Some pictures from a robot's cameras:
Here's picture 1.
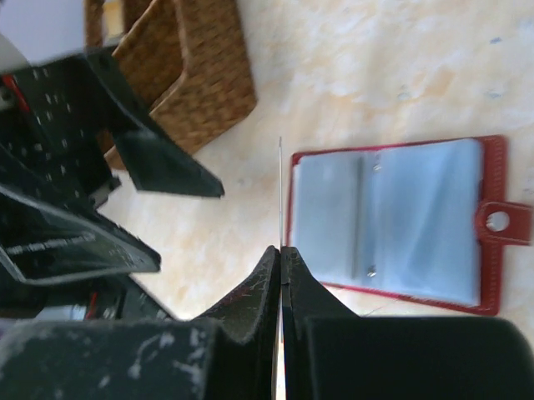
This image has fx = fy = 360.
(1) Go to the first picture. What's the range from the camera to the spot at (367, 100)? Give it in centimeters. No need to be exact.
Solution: ~26 centimetres
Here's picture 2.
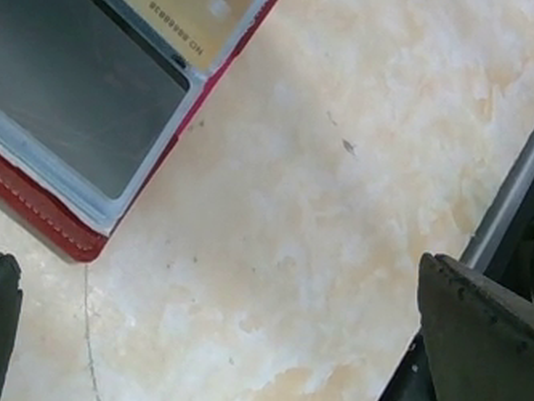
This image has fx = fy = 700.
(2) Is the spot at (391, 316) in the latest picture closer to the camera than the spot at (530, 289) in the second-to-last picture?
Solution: no
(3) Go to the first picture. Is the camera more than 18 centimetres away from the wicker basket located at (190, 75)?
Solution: yes
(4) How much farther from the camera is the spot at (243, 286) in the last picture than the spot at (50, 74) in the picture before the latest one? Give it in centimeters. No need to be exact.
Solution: 4 centimetres
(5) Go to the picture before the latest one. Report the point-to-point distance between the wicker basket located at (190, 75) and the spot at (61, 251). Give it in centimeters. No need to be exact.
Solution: ~17 centimetres
